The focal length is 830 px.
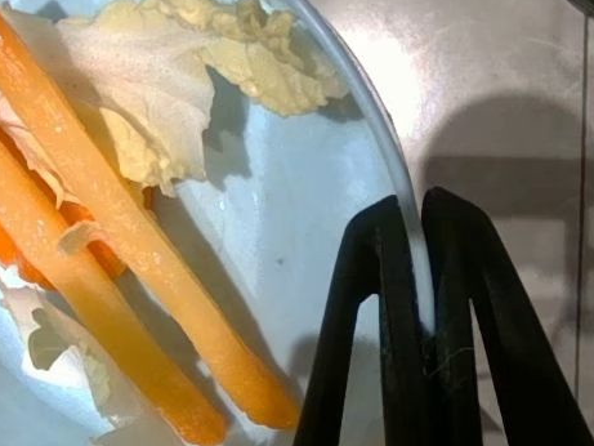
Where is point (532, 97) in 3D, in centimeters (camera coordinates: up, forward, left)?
(10.7, 70.1, -20.2)

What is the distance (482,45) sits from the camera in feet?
2.315

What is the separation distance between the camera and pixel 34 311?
0.155 m

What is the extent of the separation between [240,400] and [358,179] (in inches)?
1.71

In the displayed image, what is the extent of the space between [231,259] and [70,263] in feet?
0.093

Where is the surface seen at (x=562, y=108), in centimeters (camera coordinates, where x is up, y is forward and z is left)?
(9.7, 69.7, -22.6)

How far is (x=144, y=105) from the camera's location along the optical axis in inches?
5.49

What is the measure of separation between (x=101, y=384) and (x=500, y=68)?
614mm

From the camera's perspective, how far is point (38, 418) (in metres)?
0.173

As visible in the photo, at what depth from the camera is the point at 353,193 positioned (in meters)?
0.141

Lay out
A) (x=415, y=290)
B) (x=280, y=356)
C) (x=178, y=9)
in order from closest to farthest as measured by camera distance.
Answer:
(x=415, y=290)
(x=178, y=9)
(x=280, y=356)

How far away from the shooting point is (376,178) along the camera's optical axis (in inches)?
5.39

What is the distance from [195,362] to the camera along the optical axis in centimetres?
15.2

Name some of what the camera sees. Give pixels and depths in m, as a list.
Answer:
- scraps [89, 213]: 0.147 m

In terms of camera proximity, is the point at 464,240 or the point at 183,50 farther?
the point at 183,50

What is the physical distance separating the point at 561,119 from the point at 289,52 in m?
0.621

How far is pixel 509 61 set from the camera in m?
0.702

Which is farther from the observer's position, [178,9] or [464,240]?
[178,9]
